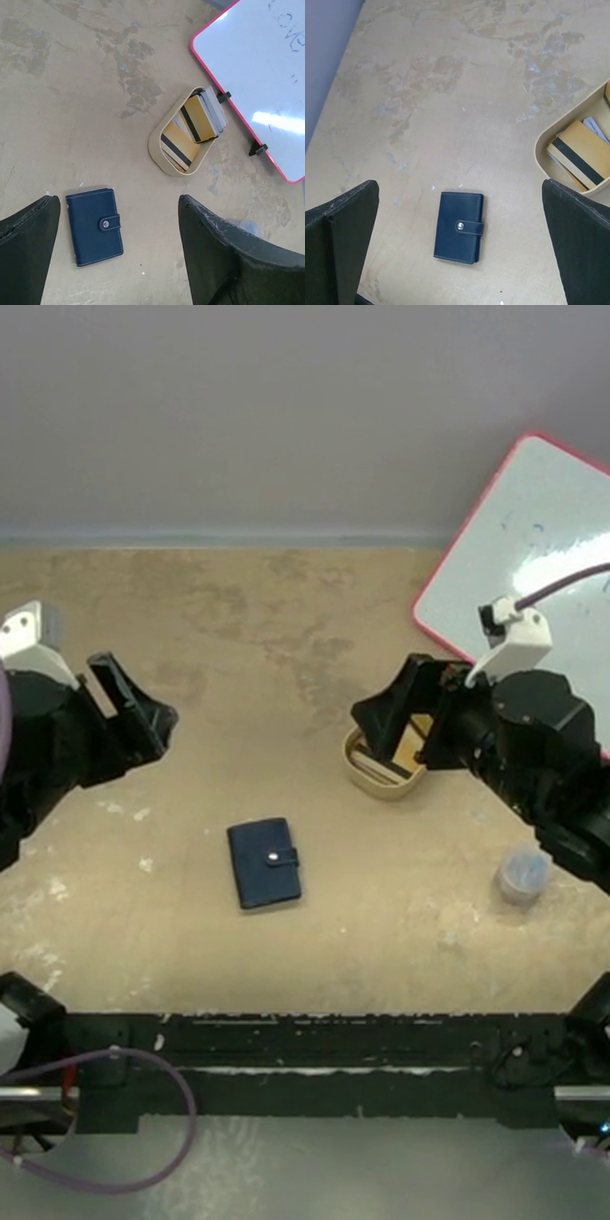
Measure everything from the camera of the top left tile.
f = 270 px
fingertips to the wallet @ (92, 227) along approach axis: 11 cm.
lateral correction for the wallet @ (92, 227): Left.
